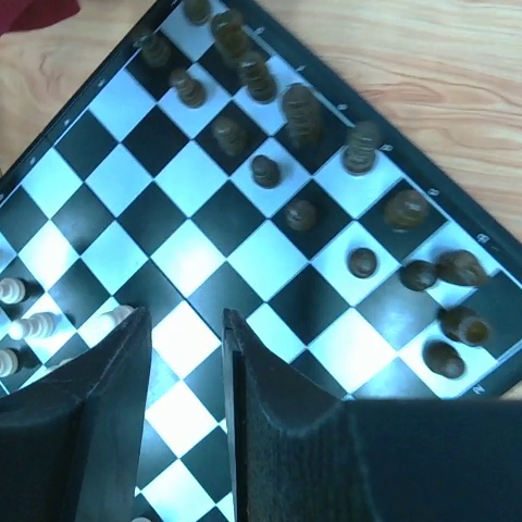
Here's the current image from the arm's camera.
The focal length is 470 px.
<question>fingertips—the pawn @ (x=418, y=272) distance?
(A) 27.8 centimeters (B) 19.0 centimeters (C) 8.9 centimeters (D) 13.0 centimeters</question>
<answer>D</answer>
